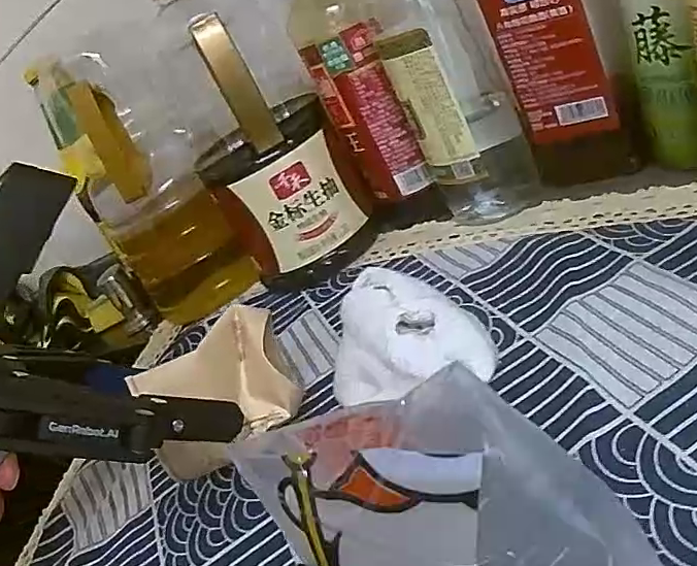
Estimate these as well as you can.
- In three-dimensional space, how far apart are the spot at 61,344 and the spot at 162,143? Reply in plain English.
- Straight-line distance, the spot at 61,344 to the spot at 162,143: 31.0 cm.
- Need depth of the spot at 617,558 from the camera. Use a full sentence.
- The depth at the spot at 617,558 is 8.2 cm.
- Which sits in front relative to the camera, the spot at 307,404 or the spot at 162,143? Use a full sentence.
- Of the spot at 307,404 and the spot at 162,143, the lower depth value goes to the spot at 307,404.
